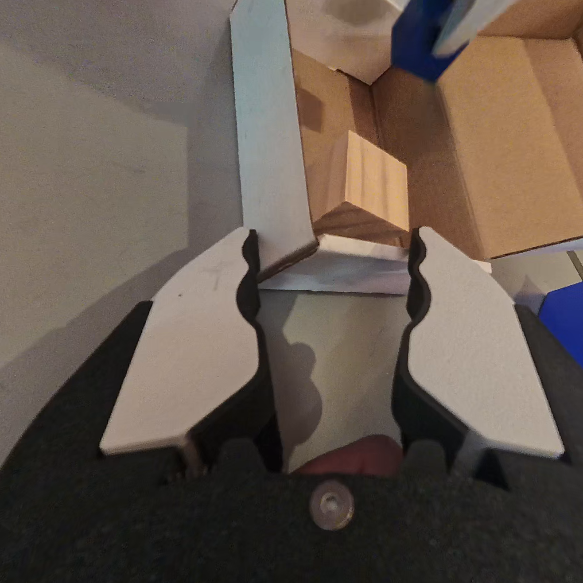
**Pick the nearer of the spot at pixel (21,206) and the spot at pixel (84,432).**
spot at pixel (84,432)

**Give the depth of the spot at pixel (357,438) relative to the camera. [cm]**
16.5

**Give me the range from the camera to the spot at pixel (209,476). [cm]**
5.7

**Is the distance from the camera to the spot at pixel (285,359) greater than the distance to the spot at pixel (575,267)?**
No.

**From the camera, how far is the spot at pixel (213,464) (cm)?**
7.4

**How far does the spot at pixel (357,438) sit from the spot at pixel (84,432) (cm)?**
12.4

